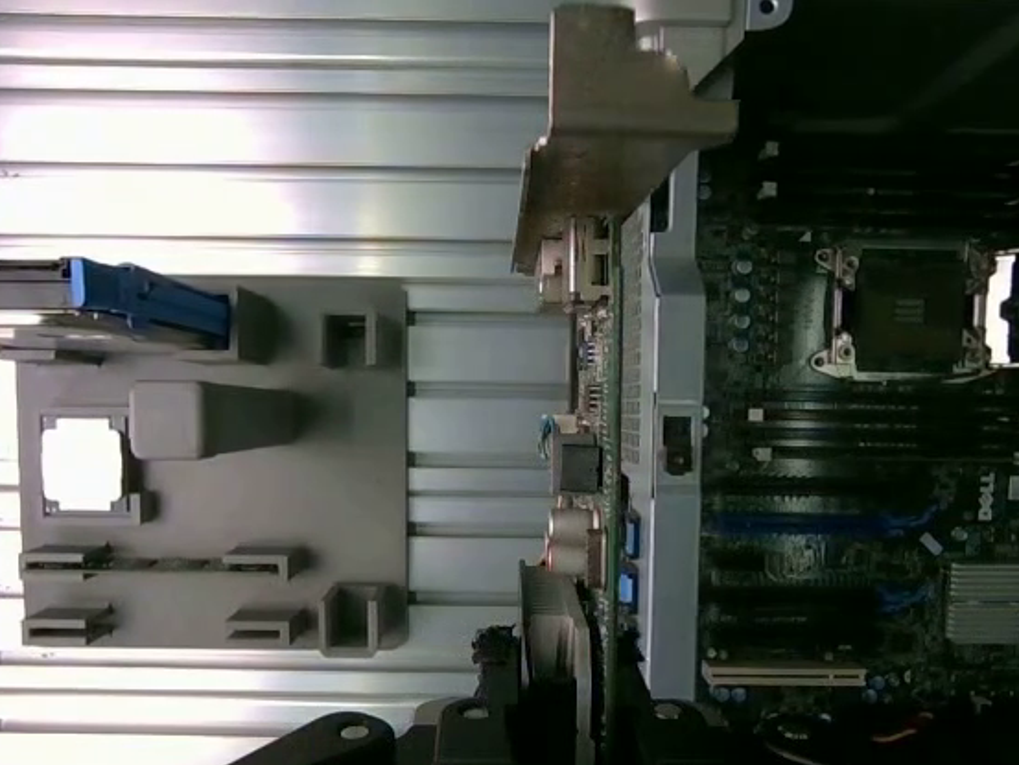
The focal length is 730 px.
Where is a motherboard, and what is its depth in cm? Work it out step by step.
Pixel: (905, 448)
Edges: (901, 144), (901, 706)
Size in the image = 706 - 144 = 562 px
Actual size: about 30.4 cm
Distance = focal length * actual size / size in the image = 730 * 30.4 / 562 = 39.5 cm
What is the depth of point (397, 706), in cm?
41.7
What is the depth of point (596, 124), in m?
0.10
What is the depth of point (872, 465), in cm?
39.0
